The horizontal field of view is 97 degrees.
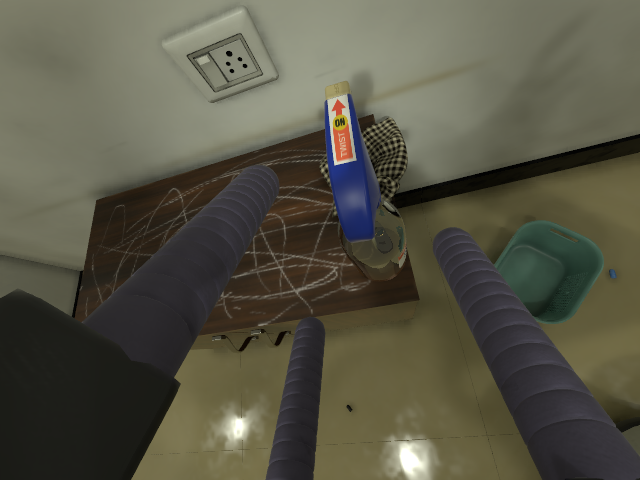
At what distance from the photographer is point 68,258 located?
0.902 m

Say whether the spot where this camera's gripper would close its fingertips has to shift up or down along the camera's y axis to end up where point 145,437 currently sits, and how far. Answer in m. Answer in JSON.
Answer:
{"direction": "down", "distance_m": 0.019}

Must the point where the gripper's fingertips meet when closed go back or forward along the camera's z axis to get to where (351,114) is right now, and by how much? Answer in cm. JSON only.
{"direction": "forward", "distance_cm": 4.0}

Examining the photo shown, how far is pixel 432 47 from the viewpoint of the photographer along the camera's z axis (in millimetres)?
393

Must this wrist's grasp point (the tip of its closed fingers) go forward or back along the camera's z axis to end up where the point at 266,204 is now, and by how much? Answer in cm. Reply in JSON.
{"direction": "back", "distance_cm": 4.3}

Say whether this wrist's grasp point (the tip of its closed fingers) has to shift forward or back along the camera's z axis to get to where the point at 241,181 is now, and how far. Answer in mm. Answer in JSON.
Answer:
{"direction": "back", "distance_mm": 45}

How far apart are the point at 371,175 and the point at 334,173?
0.028 m

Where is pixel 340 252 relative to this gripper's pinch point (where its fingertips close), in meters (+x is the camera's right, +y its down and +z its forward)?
(0.020, 0.012, 0.275)

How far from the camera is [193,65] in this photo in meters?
0.364

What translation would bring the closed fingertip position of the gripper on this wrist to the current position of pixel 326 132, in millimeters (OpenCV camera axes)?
(-6, -75, 42)

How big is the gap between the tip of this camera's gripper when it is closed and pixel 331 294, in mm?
269

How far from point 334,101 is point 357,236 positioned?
92 mm

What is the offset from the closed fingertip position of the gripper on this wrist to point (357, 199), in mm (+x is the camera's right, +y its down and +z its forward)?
(13, -31, 30)

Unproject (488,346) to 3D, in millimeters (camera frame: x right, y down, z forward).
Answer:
(45, 29, 76)

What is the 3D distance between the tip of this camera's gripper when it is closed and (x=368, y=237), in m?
0.048

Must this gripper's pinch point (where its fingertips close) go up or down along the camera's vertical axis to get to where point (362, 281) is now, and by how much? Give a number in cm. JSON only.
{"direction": "down", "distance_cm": 5.1}

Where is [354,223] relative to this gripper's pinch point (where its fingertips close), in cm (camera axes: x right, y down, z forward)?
(1.1, -1.7, 3.5)

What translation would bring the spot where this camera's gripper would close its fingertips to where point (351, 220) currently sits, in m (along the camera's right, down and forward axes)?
(0.010, -0.018, 0.034)

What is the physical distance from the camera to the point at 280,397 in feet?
2.507

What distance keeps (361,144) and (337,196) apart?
0.036m
